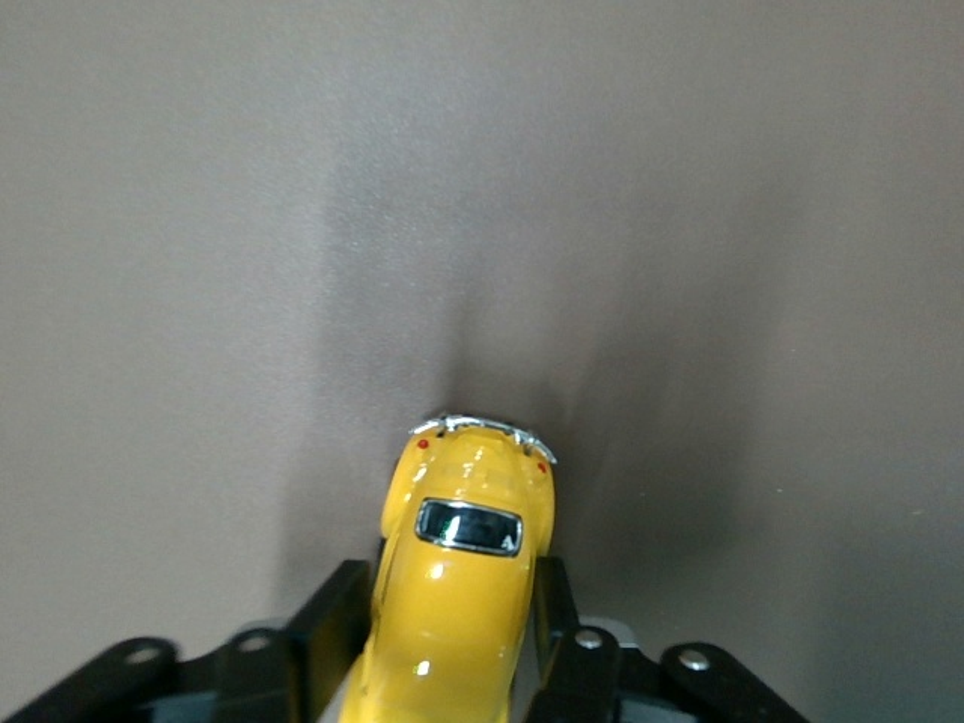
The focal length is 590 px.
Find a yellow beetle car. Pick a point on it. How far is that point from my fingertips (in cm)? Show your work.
Where the fingertips would meet: at (450, 588), depth ≈ 16.4 cm
Yellow beetle car: at (470, 503), depth ≈ 14.2 cm
Forward = object depth − fingertip depth = 14.2 − 16.4 = -2.2 cm
Right of the fingertips ≈ 0.6 cm
Down from the fingertips ≈ -2.9 cm
Total distance = √(forward² + right² + down²) = √((-2.2)² + 0.6² + (-2.9)²) = 3.7 cm
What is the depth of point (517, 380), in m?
0.166
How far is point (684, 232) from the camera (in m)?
0.163
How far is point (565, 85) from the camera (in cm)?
15.8
